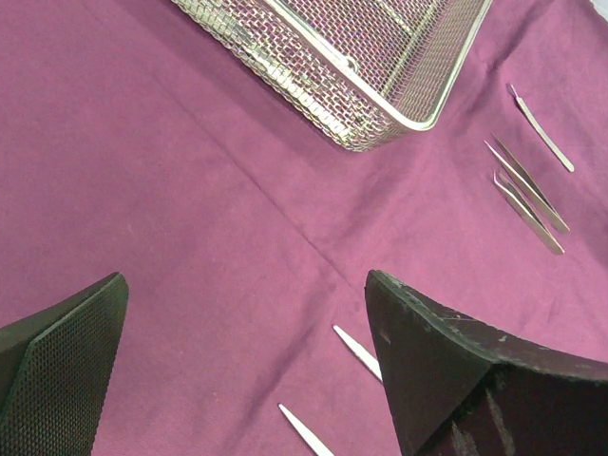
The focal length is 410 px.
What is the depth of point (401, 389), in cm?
11.4
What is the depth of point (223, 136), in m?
0.29
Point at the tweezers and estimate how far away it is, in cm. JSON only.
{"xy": [509, 190], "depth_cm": 40.7}
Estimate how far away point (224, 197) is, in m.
0.28
